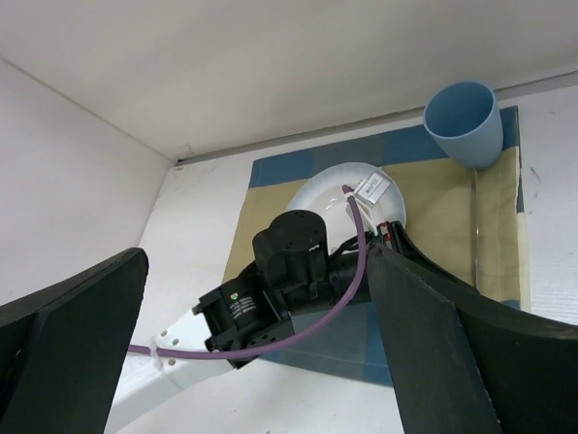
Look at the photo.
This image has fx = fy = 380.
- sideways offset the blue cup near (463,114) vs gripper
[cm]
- About 24.6 cm right.
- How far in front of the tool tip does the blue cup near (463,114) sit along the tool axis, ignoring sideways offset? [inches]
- Roughly 12.0 in ahead of the tips.
